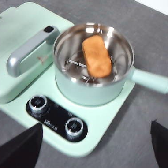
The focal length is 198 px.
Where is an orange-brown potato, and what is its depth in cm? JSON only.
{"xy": [96, 56], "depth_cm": 37.3}
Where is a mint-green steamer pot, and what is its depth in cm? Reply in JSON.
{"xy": [84, 92], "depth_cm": 35.9}
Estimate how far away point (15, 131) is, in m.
0.418
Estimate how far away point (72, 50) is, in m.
0.423
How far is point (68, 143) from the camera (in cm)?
36.1
